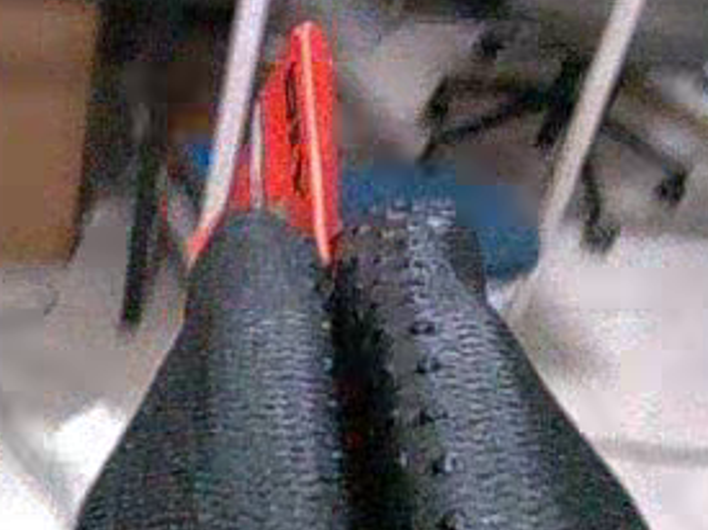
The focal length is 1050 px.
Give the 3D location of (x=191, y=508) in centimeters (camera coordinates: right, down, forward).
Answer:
(-0.9, 1.3, 5.8)

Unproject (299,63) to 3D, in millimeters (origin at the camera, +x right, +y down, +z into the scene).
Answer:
(-6, -22, 114)

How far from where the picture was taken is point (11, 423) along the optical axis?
3.971 ft

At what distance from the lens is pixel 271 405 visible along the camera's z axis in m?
0.06

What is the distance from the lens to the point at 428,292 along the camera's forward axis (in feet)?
0.25

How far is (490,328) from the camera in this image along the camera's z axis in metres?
0.07

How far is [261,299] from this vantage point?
0.07 m

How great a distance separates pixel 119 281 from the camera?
148.4 cm

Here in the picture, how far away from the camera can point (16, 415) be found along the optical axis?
1224mm

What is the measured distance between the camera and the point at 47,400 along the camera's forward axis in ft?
4.12

